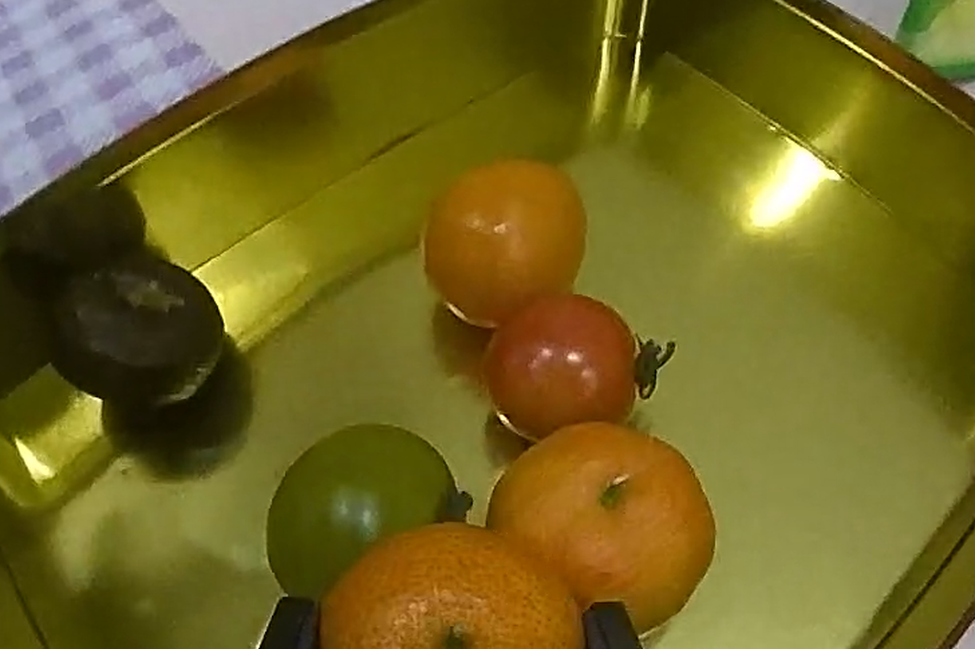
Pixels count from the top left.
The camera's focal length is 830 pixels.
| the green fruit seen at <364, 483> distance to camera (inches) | 5.5 |
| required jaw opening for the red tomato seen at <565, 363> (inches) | 1.2 |
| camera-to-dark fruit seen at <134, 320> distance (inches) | 6.5 |
